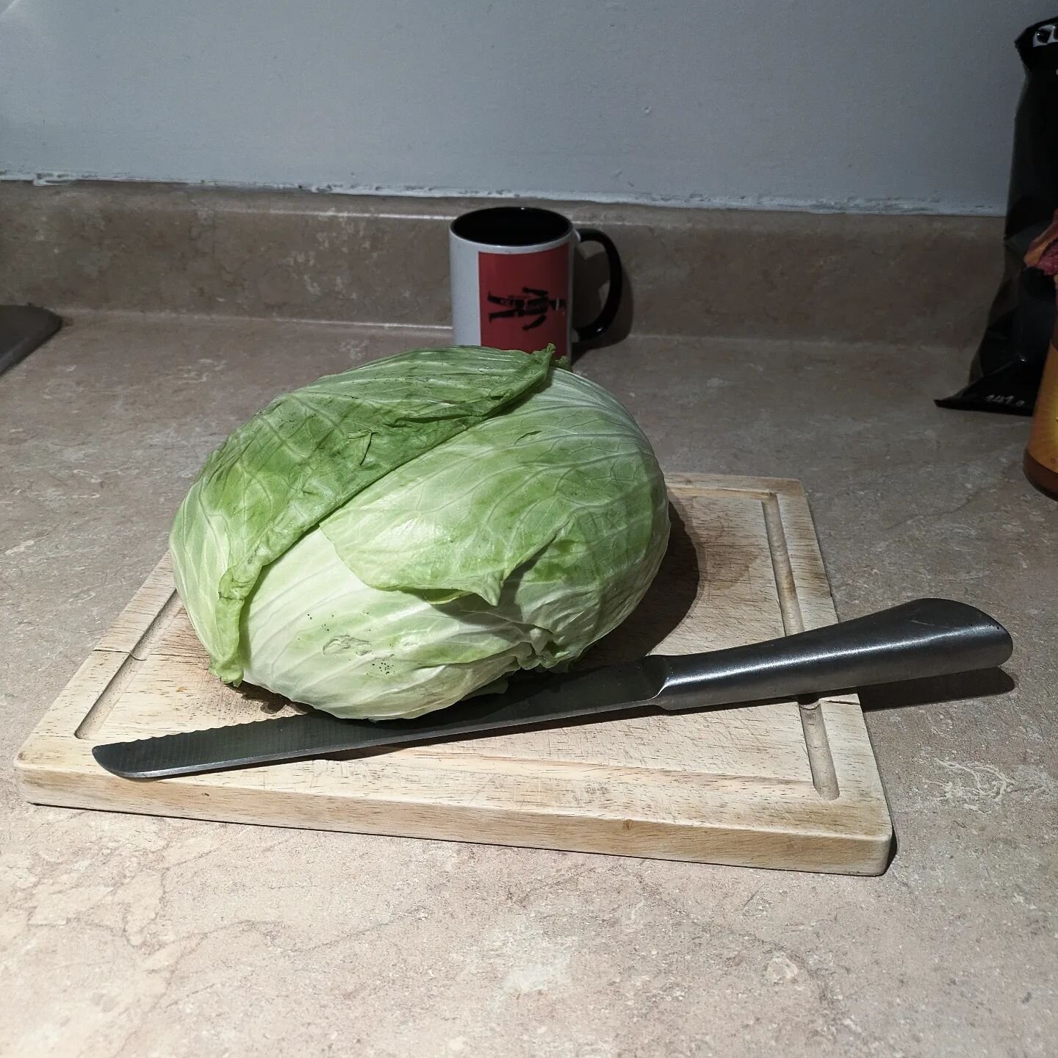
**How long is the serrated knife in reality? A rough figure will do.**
374 mm.

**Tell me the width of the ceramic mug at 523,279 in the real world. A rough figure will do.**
86 mm.

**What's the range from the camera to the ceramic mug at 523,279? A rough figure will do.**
877 mm.

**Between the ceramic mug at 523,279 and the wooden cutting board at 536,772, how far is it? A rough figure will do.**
370 mm.

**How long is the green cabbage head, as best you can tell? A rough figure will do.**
194 mm.

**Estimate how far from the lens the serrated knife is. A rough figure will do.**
619 mm.

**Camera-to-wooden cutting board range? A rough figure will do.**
597 mm.

